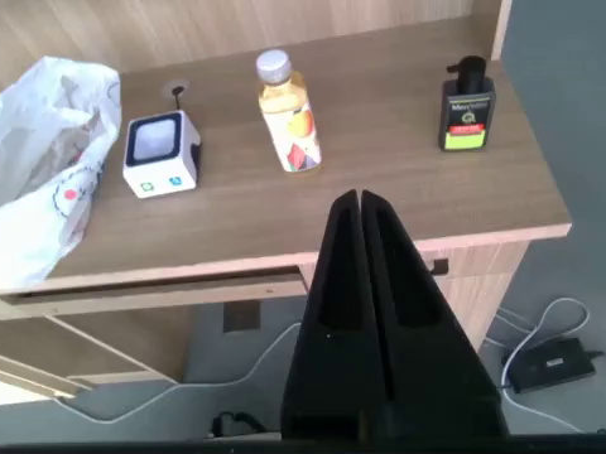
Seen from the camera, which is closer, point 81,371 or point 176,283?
point 176,283

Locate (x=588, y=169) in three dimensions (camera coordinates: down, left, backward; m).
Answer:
(-0.201, -0.998, -1.384)

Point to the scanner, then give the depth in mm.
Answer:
[159,155], 615 mm

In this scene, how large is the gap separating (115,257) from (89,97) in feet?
0.97

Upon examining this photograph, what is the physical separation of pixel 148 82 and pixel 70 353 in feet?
2.60

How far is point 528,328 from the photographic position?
1.12 m

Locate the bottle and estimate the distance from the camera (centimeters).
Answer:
(287,111), 51.6 centimeters

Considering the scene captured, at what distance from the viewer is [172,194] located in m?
0.65

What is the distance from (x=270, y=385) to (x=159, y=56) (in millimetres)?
849

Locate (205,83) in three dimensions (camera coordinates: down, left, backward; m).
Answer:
(-0.276, 0.187, -0.798)

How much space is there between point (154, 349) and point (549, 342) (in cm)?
104.8

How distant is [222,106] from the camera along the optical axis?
74.9 centimetres

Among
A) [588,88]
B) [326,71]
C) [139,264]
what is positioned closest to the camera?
[139,264]

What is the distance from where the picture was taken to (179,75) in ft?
2.71

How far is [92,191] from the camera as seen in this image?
0.61m

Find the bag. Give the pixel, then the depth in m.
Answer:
(28, 158), 0.661 m

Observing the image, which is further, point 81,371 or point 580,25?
point 580,25

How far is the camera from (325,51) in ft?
2.57

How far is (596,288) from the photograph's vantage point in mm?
1158

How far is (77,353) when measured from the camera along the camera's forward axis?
3.846ft
